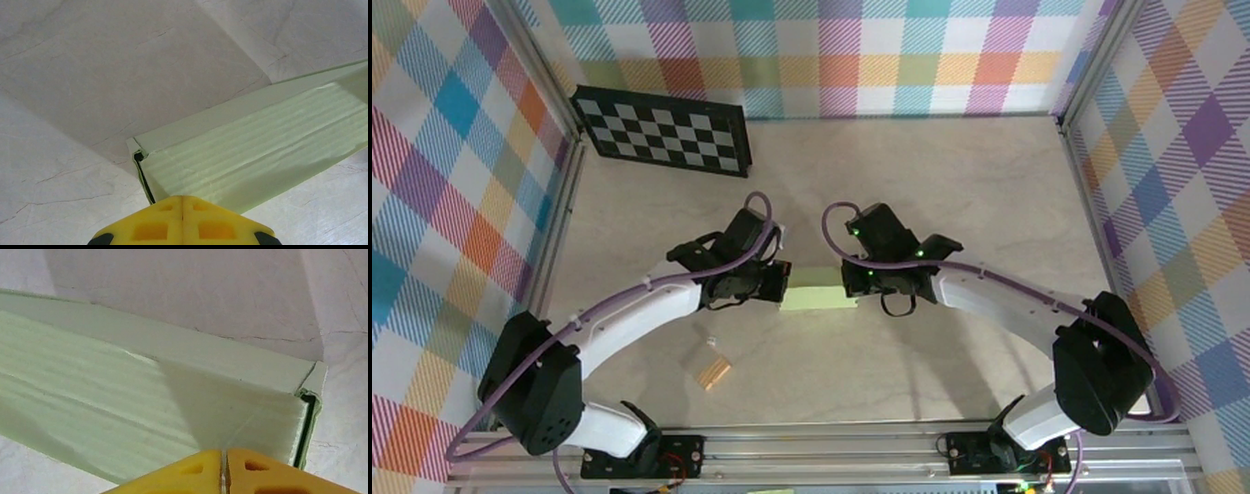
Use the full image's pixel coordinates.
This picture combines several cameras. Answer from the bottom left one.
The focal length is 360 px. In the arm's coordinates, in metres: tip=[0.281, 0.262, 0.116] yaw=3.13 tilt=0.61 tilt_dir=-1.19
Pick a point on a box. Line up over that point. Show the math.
Box: pixel (95, 379)
Spot straight below the gripper: (273, 417)
Error right in the image ≈ -0.040 m
Error up in the image ≈ 0.024 m
Image right, in the arm's axes = (cos(yaw), sin(yaw)) = (cos(3.13), sin(3.13)) = (-1.000, 0.012)
Image up, in the arm's axes = (-sin(yaw), cos(yaw)) = (-0.012, -1.000)
Move = error right × image right + error up × image up = -0.040 × (-1.000, 0.012) + 0.024 × (-0.012, -1.000) = (0.040, -0.024) m
New position = tip + move = (0.281, 0.262) + (0.040, -0.024) = (0.321, 0.238) m
Length of the move = √(0.040² + (-0.024)²) = 0.047 m
Lined up to begin with (within 0.02 m)? 0.047 ≥ 0.02, so no
